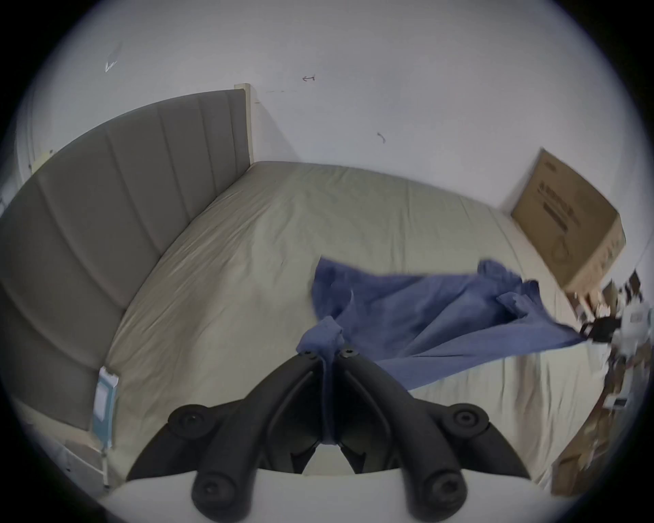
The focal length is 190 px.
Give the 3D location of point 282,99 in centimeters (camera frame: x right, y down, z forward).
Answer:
(-19.1, -70.1, 62.5)

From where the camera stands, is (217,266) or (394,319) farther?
(217,266)

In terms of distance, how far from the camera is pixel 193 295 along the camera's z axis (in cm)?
31.5

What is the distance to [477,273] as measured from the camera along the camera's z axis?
1.309 ft

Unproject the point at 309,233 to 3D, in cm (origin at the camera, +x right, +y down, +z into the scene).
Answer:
(-4.3, -7.1, 46.1)

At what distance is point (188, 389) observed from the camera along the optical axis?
20.3cm

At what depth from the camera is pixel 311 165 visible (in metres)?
0.798

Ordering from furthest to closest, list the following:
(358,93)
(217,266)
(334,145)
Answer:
(334,145) > (358,93) > (217,266)

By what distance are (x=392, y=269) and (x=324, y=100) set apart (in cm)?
74.4

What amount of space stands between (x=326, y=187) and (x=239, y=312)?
0.513 metres

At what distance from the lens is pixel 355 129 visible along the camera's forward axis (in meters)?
0.709

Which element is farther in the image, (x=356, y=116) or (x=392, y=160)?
(x=392, y=160)

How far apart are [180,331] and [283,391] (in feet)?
1.066

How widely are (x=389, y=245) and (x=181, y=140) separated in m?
0.616

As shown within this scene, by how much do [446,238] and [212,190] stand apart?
0.766 m

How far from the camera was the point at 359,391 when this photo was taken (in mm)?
66

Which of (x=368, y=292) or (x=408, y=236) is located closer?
(x=368, y=292)

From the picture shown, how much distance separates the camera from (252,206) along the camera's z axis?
0.534 metres

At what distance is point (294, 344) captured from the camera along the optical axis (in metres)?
0.280

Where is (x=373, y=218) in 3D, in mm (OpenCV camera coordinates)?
(132, -124, 530)

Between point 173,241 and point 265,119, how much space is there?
67.0cm

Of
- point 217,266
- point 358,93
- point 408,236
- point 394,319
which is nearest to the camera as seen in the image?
point 394,319

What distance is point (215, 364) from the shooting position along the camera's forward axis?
9.49 inches
